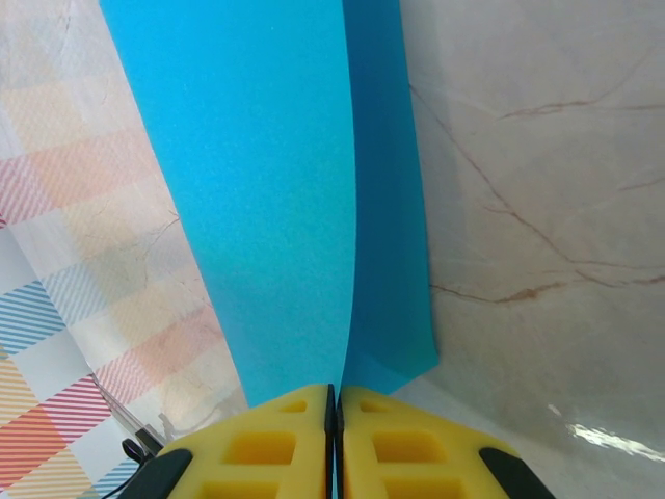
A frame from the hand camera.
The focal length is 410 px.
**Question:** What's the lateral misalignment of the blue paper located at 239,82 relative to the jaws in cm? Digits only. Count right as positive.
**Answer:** -2

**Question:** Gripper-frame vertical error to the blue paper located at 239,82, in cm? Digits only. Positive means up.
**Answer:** 7

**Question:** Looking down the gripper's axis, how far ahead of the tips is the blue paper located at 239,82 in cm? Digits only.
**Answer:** 3

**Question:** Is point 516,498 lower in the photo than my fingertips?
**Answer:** yes

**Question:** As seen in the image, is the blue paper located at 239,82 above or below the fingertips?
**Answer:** above

